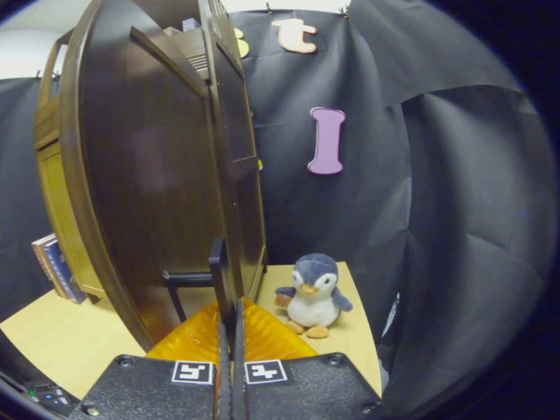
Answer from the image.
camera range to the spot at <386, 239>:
0.872 m
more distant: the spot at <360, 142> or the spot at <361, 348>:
the spot at <360, 142>
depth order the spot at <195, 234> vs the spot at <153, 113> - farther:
the spot at <195, 234>
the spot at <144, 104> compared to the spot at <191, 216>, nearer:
the spot at <144, 104>
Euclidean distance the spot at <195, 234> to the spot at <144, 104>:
0.149 m
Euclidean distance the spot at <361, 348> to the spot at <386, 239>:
0.605 m
